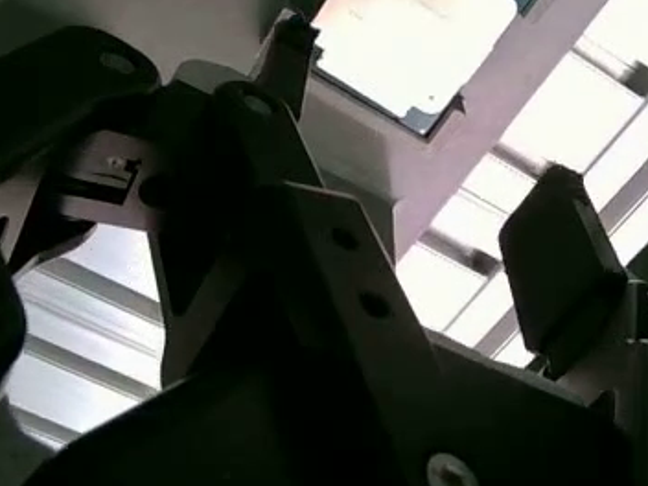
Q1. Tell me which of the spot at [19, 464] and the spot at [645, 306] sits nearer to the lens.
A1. The spot at [19, 464] is nearer the lens.

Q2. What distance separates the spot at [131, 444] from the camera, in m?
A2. About 0.064 m.

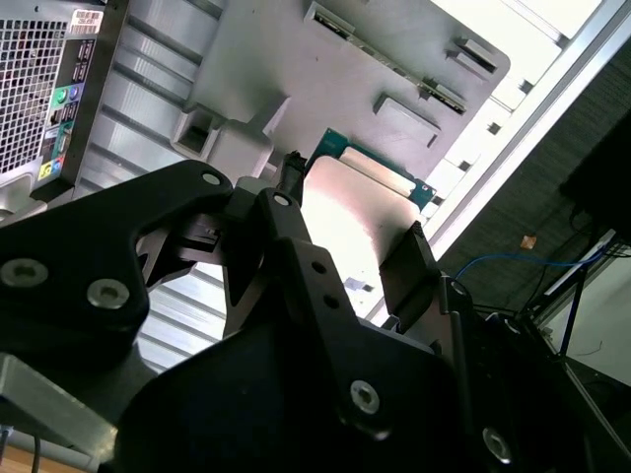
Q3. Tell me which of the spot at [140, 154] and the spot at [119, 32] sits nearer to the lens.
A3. The spot at [119, 32] is nearer the lens.

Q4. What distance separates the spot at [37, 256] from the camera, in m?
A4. About 0.065 m.

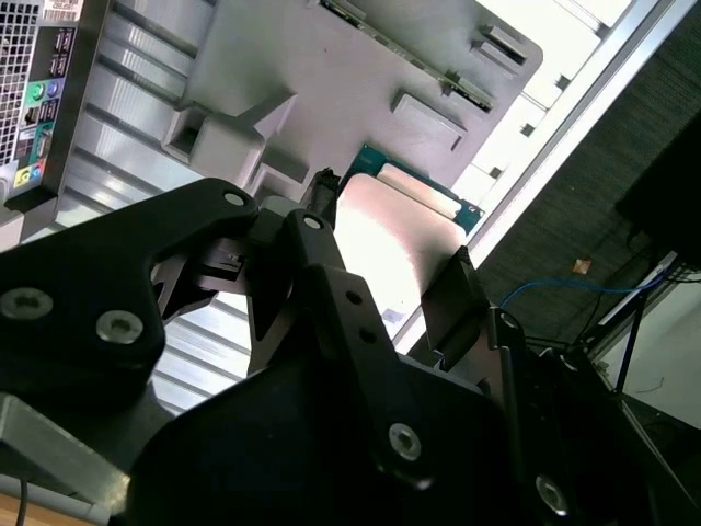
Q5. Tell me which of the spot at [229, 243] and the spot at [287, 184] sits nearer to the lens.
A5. The spot at [229, 243] is nearer the lens.

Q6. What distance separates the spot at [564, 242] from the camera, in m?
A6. About 1.275 m.

